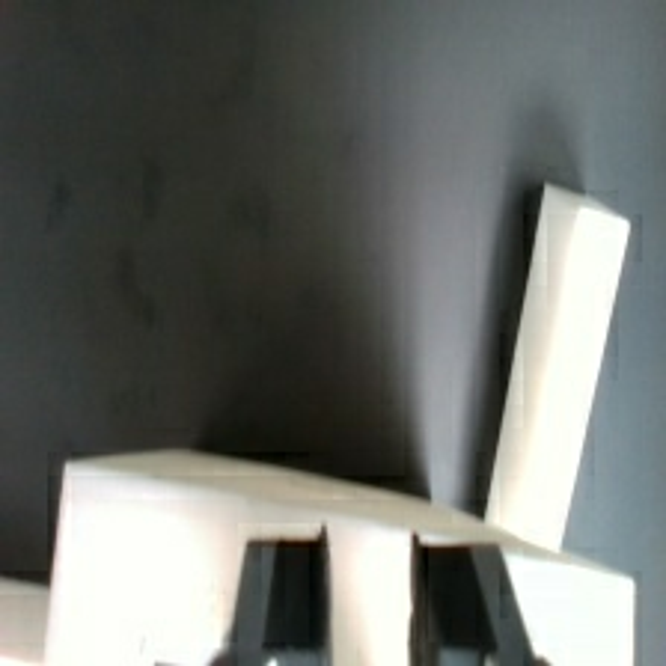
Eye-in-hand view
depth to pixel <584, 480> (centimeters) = 24
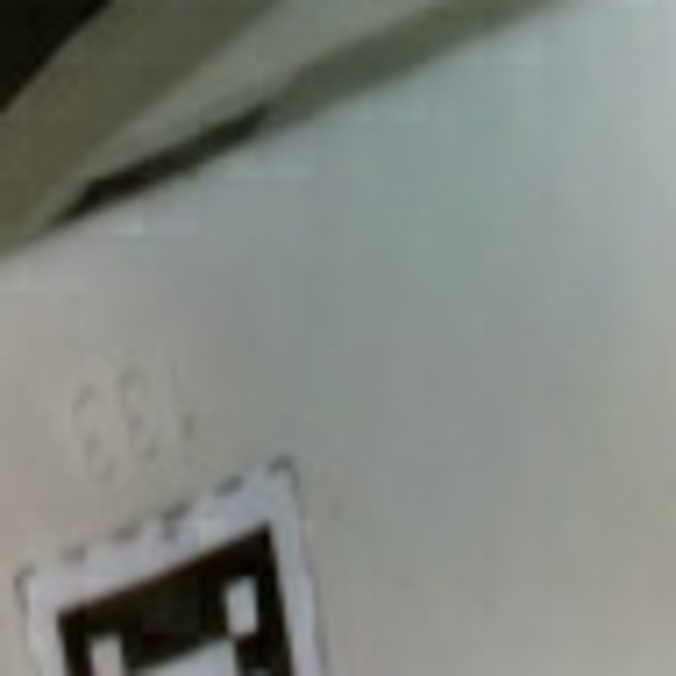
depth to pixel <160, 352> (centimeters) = 10
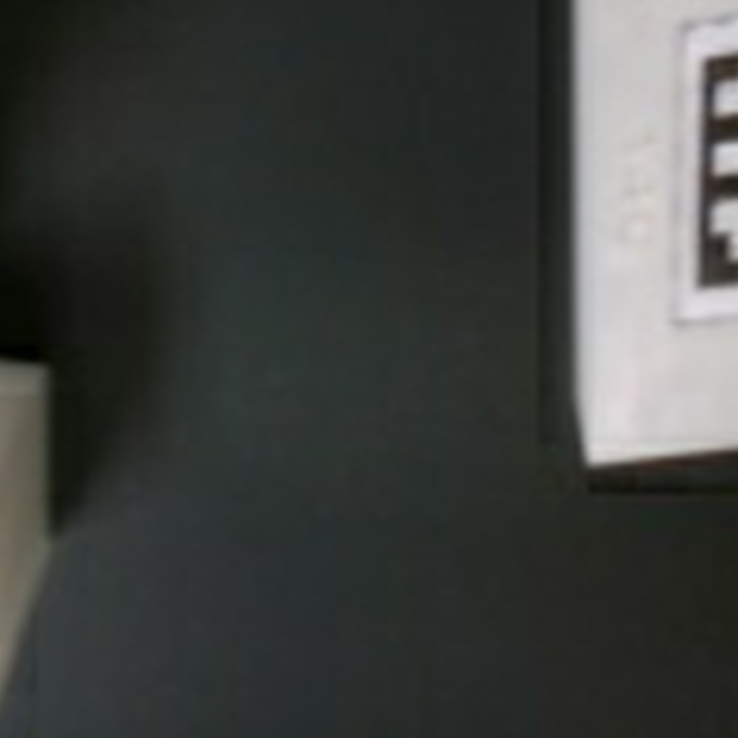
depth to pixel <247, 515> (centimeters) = 17
